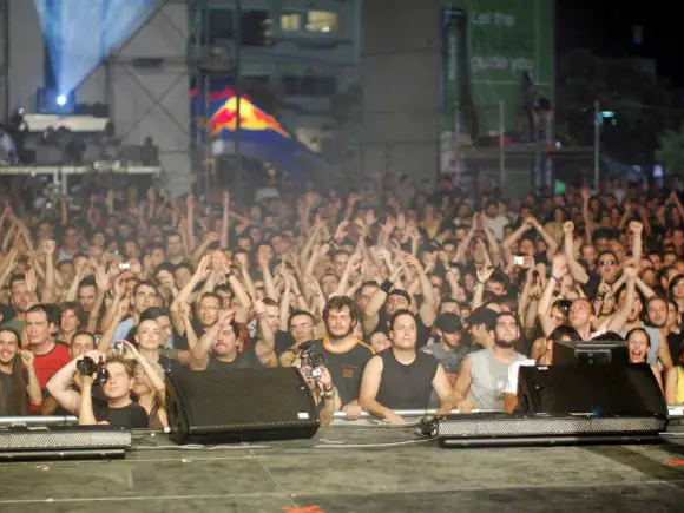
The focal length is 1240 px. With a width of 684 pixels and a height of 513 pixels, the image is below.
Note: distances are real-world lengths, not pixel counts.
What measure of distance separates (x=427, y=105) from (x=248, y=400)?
1591 cm

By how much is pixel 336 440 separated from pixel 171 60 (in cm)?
1322

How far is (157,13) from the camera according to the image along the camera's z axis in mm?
17305

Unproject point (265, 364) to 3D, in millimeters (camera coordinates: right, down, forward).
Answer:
(-438, 624, 7117)

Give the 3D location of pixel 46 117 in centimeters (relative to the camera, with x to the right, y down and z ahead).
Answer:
(-352, -166, 1470)

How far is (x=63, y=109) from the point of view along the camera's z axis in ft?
49.3

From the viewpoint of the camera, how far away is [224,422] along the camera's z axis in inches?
186

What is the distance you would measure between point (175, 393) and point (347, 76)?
24228 millimetres

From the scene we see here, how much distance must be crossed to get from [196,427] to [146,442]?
0.84 ft

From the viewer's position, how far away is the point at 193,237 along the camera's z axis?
37.5 feet

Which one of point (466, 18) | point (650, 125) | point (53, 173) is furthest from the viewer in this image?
point (650, 125)

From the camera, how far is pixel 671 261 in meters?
9.38

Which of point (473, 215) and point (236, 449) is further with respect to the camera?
point (473, 215)

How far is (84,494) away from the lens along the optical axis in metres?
3.95

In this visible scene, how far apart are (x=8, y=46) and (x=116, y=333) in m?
10.5

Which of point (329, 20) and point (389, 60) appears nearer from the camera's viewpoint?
point (389, 60)

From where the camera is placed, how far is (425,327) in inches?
317

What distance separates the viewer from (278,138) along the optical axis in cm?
2304

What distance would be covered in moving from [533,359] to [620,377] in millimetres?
2069

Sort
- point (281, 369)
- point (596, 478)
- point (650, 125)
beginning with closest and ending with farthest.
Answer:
point (596, 478)
point (281, 369)
point (650, 125)

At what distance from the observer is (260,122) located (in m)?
23.2

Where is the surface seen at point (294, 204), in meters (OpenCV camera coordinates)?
(-0.56, -0.61, 14.57)

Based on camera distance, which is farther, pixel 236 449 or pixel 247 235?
pixel 247 235
